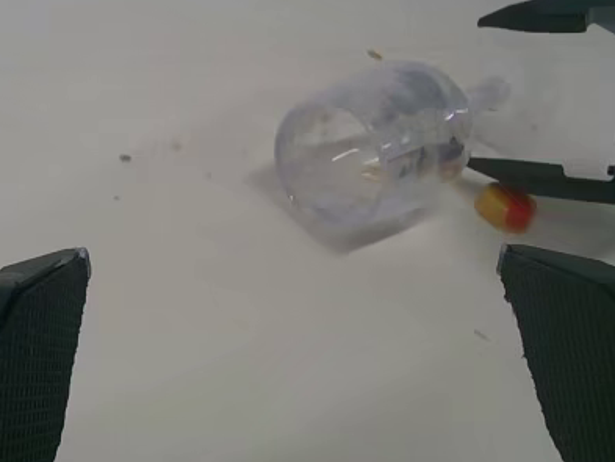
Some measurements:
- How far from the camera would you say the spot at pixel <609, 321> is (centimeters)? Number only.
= 7.8
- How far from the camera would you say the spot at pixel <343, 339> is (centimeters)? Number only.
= 25.8
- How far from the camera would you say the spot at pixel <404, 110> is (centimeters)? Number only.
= 30.8
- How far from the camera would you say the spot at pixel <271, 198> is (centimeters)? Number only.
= 31.0
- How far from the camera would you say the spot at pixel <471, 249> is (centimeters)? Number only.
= 33.1
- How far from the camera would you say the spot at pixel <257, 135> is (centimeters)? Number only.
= 34.6
